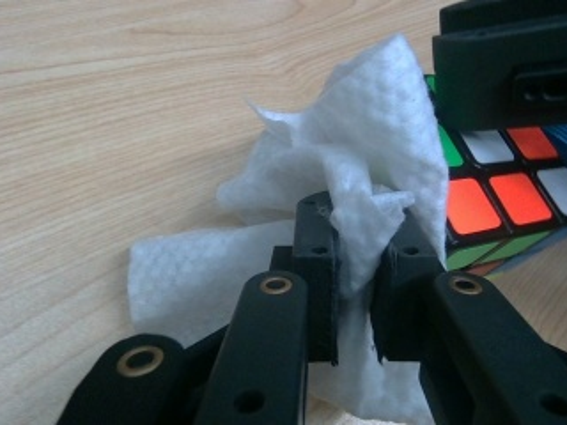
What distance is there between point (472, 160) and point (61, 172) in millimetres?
134

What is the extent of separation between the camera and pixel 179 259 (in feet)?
0.33

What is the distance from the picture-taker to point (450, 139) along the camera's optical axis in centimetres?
11.9

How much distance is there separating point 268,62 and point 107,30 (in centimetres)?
7.1

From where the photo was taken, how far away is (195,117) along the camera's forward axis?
158mm

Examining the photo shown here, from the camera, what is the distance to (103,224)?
127 mm

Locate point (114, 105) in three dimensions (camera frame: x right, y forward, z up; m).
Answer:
(-0.065, 0.153, 0.041)

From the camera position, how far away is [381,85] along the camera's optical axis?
0.07m

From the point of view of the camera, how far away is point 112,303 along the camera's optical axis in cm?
11.5

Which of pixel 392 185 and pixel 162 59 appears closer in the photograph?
pixel 392 185

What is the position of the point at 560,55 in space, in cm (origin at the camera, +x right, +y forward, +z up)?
(6.2, 8.1, 3.5)

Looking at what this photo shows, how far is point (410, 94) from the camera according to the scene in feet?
0.25

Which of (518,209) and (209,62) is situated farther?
(209,62)

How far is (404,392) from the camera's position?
7.5 cm

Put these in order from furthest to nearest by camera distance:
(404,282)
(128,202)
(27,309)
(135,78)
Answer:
(135,78) → (128,202) → (27,309) → (404,282)

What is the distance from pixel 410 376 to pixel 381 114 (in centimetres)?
5.3

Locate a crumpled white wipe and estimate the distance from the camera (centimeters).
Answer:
(362,160), 8.3 centimeters
